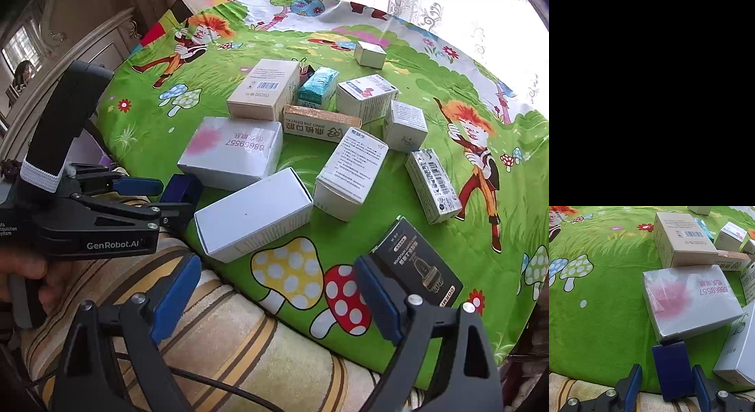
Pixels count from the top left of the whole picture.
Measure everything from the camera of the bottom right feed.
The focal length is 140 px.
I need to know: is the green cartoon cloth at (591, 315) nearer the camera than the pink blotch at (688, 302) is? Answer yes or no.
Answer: No
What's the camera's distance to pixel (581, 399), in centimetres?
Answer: 8.5 centimetres
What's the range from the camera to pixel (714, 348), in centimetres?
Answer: 13.1 centimetres
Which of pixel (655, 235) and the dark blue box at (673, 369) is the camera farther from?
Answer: Pixel (655, 235)
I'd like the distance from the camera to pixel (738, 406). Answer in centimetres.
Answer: 4.9 centimetres
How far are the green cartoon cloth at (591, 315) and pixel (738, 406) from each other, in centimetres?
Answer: 15.5 centimetres
